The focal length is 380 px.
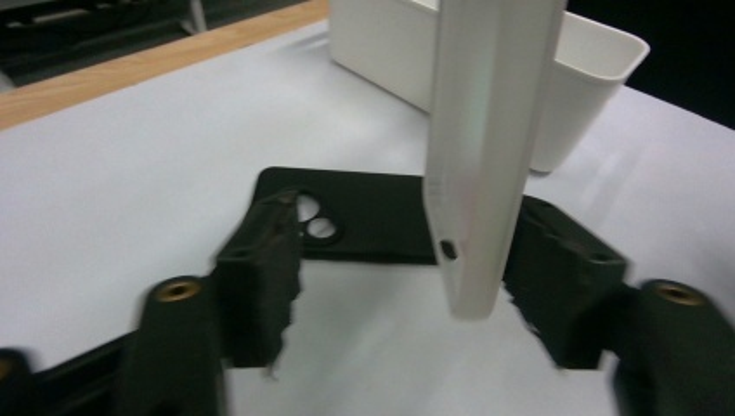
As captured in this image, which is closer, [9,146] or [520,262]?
[520,262]

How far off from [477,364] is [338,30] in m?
0.326

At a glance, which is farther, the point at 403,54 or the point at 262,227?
the point at 403,54

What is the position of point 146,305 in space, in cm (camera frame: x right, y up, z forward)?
(-3.7, -1.6, 6.3)

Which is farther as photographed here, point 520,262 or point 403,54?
point 403,54

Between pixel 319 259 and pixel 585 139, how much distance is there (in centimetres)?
28.6

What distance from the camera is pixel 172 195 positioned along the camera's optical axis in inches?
10.54

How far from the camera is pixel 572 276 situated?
0.074 metres

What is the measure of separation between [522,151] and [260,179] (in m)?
0.229

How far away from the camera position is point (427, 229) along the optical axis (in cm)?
25.7

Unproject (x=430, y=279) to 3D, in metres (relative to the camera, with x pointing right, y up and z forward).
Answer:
(0.040, -0.046, 0.241)

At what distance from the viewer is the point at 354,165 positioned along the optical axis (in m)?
0.306

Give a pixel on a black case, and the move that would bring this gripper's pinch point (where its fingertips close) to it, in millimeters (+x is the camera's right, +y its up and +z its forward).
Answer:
[364, 215], offset (-11, 3, 145)

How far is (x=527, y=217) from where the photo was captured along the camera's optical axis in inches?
3.58

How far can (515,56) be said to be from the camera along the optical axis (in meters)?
0.060

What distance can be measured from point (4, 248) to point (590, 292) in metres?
0.306

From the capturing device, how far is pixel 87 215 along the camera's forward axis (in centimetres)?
24.9

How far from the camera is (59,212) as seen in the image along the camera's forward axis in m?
0.249
